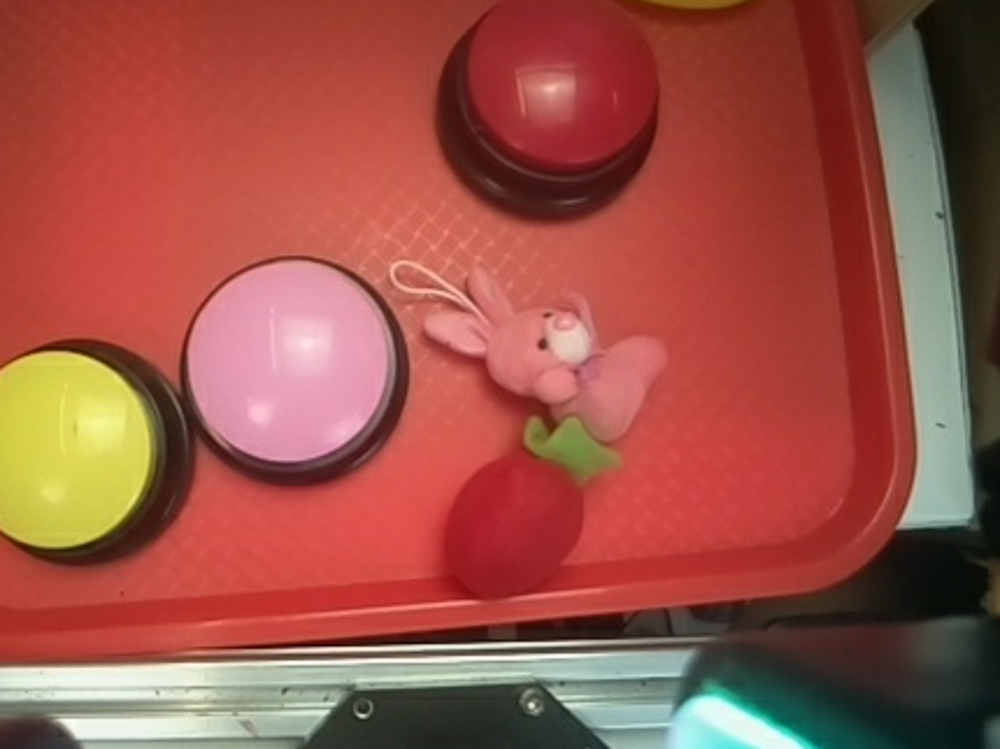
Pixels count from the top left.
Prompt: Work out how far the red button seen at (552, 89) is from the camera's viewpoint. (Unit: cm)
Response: 26.8 centimetres.

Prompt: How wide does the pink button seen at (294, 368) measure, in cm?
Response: 7.8 centimetres.

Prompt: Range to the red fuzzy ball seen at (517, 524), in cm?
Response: 26.8 centimetres.

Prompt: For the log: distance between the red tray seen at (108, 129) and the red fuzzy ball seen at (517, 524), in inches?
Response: 9.0 inches.

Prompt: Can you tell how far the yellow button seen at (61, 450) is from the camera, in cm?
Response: 26.7 centimetres.

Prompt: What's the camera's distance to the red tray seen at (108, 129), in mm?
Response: 304 millimetres.

